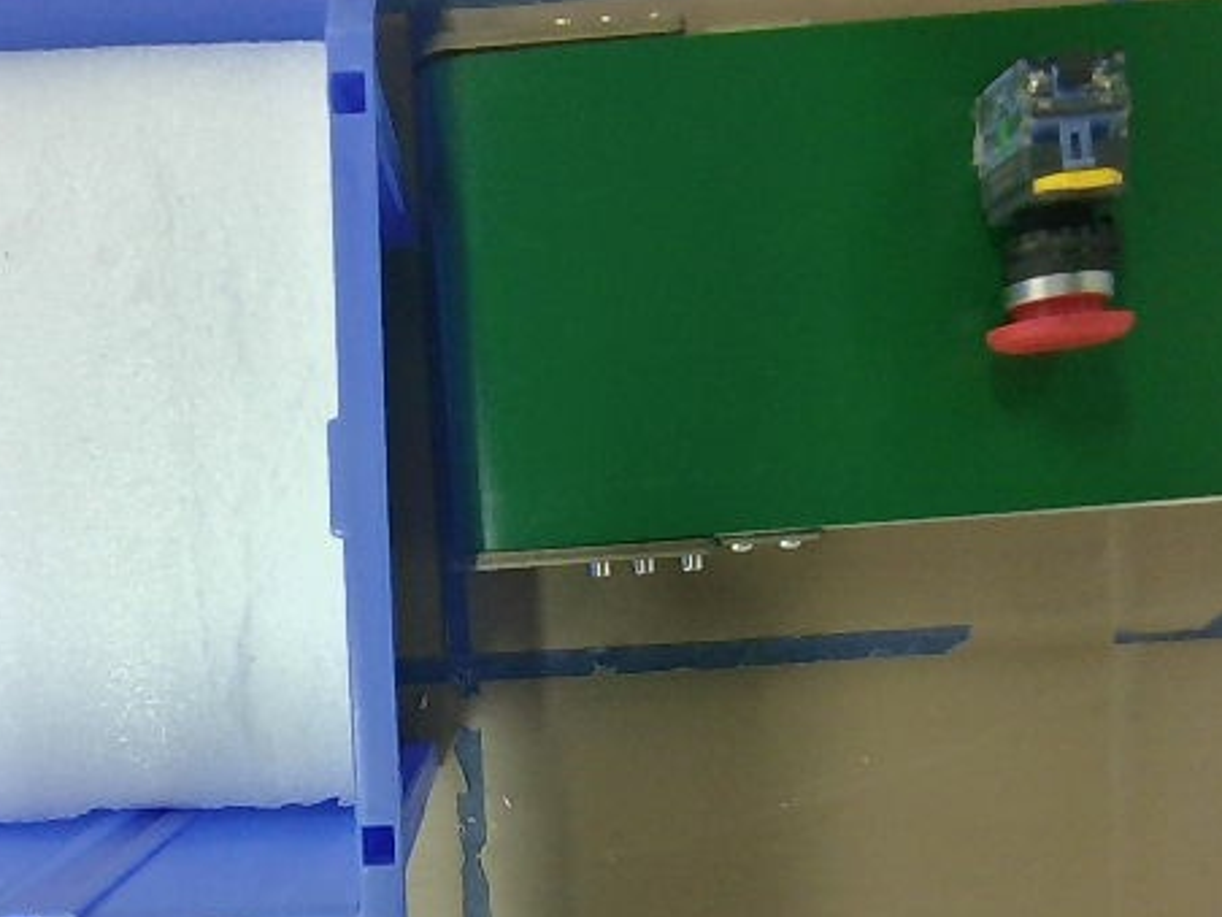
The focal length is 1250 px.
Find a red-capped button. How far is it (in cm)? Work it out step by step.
Pixel: (1053, 212)
Endpoints: (1052, 58), (1055, 353)
Span in the image = √((1055 - 1052)² + (353 - 58)²) = 295 px
Real span ≈ 8.1 cm
Depth = focal length · real span / span in the image = 1250 · 8.1 / 295 = 34.3 cm
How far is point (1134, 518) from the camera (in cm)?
44.0
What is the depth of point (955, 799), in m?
0.450
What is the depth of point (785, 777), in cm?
45.0
